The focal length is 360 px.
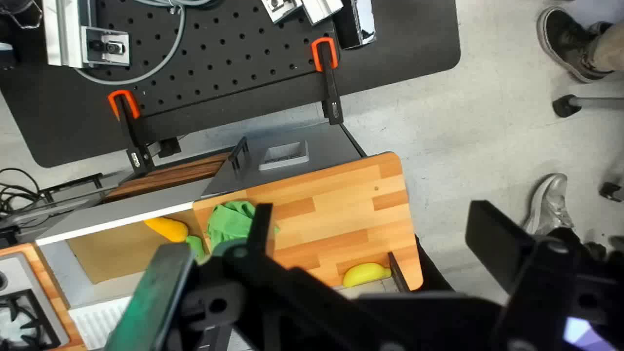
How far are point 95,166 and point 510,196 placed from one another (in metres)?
1.49

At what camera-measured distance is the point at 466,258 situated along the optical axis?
1.37 m

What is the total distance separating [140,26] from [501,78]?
110.0 cm

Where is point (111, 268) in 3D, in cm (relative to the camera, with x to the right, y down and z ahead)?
(-48.6, 22.5, 86.9)

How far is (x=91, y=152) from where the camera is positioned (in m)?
0.51

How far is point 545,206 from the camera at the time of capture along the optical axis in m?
1.26

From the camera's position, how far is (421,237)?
134.0cm

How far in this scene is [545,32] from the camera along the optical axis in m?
1.10

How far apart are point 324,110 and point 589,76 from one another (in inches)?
42.16

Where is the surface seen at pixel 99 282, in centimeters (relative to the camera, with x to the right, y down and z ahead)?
(-53.1, 26.6, 89.4)

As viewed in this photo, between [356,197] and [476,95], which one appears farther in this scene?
[476,95]

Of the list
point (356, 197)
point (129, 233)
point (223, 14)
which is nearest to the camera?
point (223, 14)

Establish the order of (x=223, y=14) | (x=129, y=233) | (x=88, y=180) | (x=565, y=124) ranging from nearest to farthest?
1. (x=223, y=14)
2. (x=129, y=233)
3. (x=88, y=180)
4. (x=565, y=124)

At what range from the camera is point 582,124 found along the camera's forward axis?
121.8cm

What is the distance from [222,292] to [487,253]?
0.10 meters

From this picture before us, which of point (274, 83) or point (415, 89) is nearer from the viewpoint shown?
point (274, 83)

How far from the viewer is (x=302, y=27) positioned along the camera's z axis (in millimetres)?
455

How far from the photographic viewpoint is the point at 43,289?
76.9cm

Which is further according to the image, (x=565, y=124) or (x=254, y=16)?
(x=565, y=124)

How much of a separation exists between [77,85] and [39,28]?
0.08 m

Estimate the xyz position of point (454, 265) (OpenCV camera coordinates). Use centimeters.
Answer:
(55.1, 34.5, 137.8)

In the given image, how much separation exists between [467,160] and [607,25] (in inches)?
21.99

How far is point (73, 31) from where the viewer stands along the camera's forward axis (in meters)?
0.43
